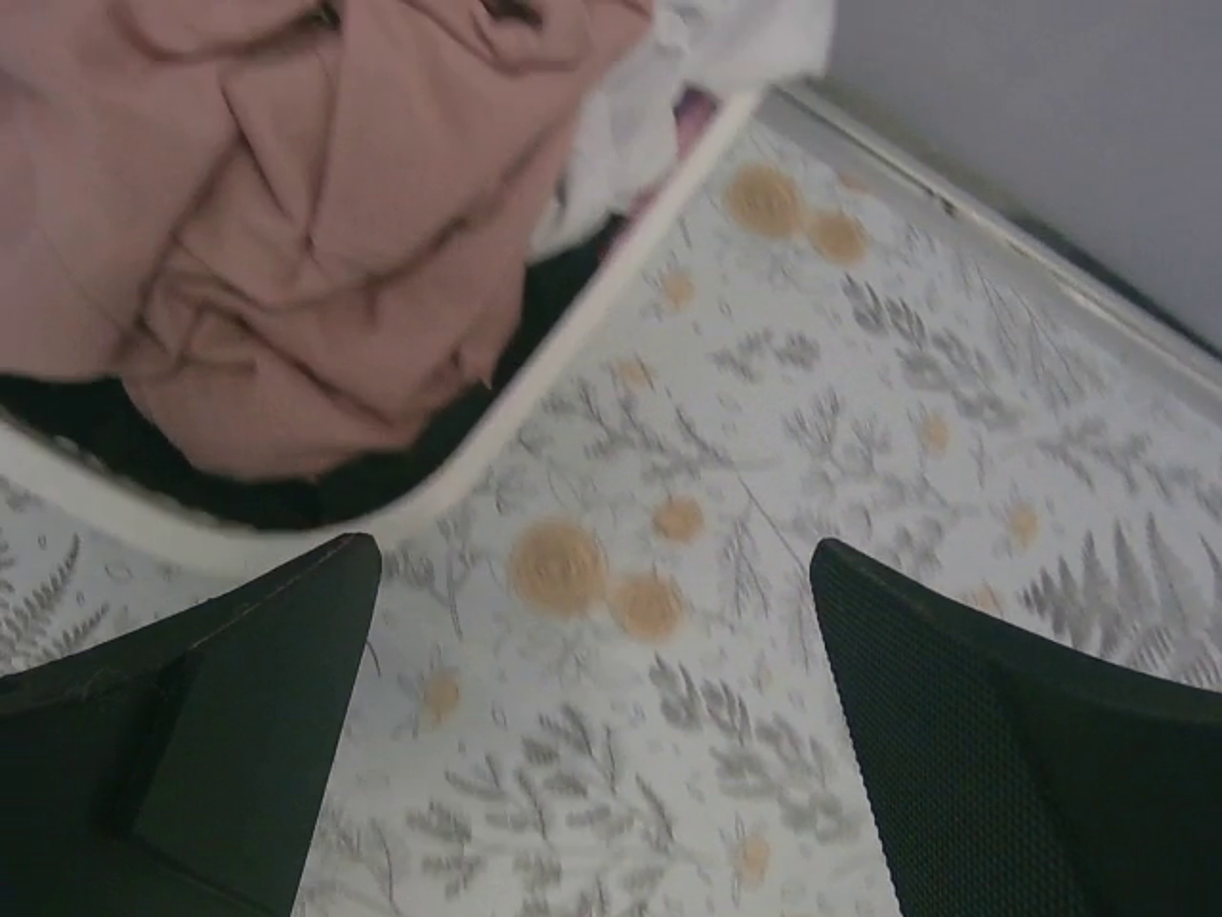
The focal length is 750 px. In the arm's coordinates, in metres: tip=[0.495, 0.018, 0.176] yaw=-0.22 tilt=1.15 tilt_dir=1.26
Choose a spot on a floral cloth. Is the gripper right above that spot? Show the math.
Floral cloth: pixel (596, 730)
Spot straight below the gripper: (513, 611)
Gap right in the picture ≈ 0.034 m
Gap up in the picture ≈ -0.046 m
Picture right, in the arm's axes = (cos(yaw), sin(yaw)) = (cos(-0.22), sin(-0.22)) = (0.976, -0.218)
Picture up, in the arm's axes = (-sin(yaw), cos(yaw)) = (0.218, 0.976)
Move = gap right * picture right + gap up * picture up = 0.034 * (0.976, -0.218) + (-0.046) * (0.218, 0.976) = (0.023, -0.052) m
Goal = tip + move = (0.495, 0.018) + (0.023, -0.052) = (0.518, -0.034) m
Length of the move = sqrt(0.023^2 + (-0.052)^2) = 0.057 m
Lined up (within 0.02 m)? 0.057 >= 0.02, so no
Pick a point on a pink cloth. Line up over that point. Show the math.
Pink cloth: pixel (270, 218)
Spot straight below the gripper: (513, 611)
Gap right in the picture ≈ -0.078 m
Gap up in the picture ≈ 0.089 m
Picture right, in the arm's axes = (cos(yaw), sin(yaw)) = (cos(-0.22), sin(-0.22)) = (0.976, -0.218)
Picture up, in the arm's axes = (-sin(yaw), cos(yaw)) = (0.218, 0.976)
Move = gap right * picture right + gap up * picture up = -0.078 * (0.976, -0.218) + 0.089 * (0.218, 0.976) = (-0.057, 0.104) m
Goal = tip + move = (0.495, 0.018) + (-0.057, 0.104) = (0.438, 0.122) m
Length of the move = sqrt((-0.057)^2 + 0.104^2) = 0.119 m
Lined up to begin with (within 0.02 m)? 0.119 >= 0.02, so no
